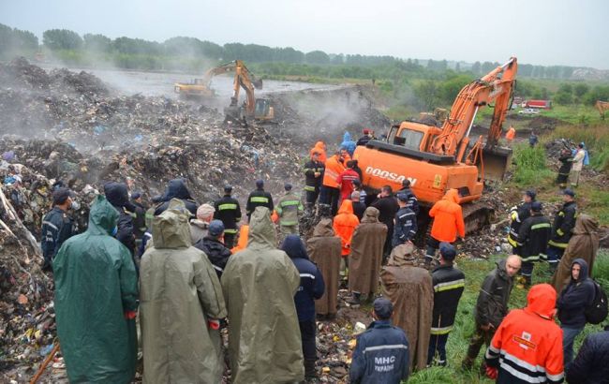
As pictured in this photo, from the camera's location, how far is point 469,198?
9773mm

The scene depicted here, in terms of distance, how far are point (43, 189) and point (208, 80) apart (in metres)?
16.1

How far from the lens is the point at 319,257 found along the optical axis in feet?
19.8

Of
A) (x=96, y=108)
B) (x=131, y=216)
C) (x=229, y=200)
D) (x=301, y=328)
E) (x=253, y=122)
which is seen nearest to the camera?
(x=301, y=328)

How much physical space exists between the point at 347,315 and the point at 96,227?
3.91m

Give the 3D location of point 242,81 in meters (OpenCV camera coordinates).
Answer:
(-2.43, -4.34, 17.80)

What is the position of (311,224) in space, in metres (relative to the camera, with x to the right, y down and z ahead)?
(0.16, 0.72, 10.12)

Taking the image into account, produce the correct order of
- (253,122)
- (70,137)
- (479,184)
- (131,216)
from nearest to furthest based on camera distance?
(131,216)
(479,184)
(70,137)
(253,122)

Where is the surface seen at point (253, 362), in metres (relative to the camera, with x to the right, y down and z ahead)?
(-0.45, 1.50, 3.99)

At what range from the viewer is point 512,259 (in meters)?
4.54

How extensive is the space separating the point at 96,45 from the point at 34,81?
4079 centimetres

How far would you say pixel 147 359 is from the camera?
376 centimetres

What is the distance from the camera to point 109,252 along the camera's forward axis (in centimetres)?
359

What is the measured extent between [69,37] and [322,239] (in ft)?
194

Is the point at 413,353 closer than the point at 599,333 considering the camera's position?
No

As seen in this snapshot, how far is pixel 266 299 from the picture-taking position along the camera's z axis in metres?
3.95

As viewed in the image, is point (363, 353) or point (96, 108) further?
point (96, 108)

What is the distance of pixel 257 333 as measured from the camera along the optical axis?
3965 millimetres

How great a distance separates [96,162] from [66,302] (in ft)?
21.7

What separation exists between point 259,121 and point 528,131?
17.4m

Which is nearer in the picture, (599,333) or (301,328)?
(599,333)

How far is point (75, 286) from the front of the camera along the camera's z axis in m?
3.62

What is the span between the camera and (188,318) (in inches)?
145
